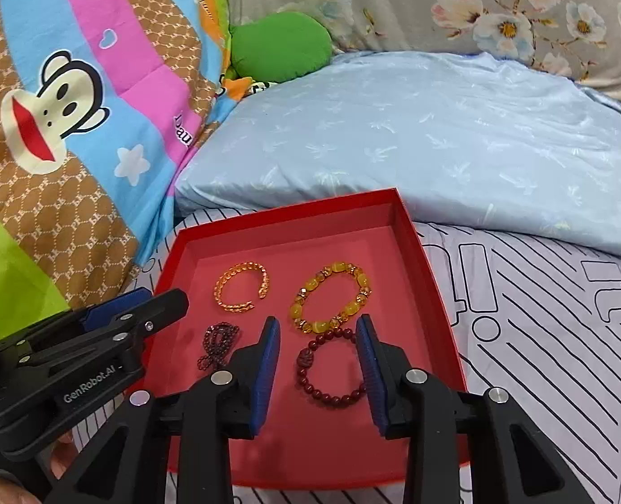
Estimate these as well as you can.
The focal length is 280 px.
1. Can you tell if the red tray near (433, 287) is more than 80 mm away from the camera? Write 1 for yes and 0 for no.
1
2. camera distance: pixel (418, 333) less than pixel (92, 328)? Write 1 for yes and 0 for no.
0
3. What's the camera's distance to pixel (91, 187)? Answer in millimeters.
About 281 mm.
